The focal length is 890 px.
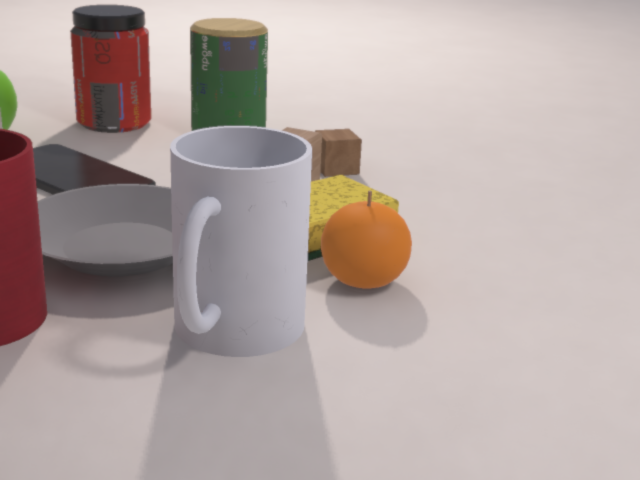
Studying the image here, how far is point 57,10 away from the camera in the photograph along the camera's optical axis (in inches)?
58.29

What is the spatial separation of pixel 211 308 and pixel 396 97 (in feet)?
2.036

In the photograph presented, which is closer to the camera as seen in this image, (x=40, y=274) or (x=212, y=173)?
(x=212, y=173)

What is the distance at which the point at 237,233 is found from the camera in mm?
476

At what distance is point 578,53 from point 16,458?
3.739 feet

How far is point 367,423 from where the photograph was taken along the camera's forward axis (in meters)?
0.454

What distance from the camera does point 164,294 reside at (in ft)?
1.880

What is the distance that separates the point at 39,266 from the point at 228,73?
36.1cm

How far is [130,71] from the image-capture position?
859 millimetres

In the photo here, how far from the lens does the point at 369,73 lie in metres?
1.165

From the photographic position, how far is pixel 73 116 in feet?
3.040

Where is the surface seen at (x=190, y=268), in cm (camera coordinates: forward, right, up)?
(44.9, -6.5, -1.4)

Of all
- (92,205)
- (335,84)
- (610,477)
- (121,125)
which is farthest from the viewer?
(335,84)

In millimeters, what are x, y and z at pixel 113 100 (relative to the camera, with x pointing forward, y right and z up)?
(862, -200, 135)

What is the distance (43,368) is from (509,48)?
1042mm

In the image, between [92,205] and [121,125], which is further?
[121,125]

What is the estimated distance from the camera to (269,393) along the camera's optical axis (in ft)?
1.558
